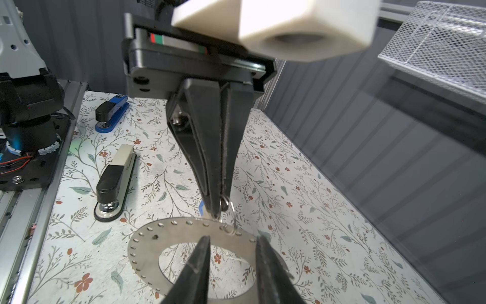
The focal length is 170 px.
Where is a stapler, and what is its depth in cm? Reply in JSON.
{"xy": [112, 187], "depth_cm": 27.0}
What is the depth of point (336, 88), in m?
0.609
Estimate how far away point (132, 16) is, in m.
0.083
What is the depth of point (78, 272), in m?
0.230
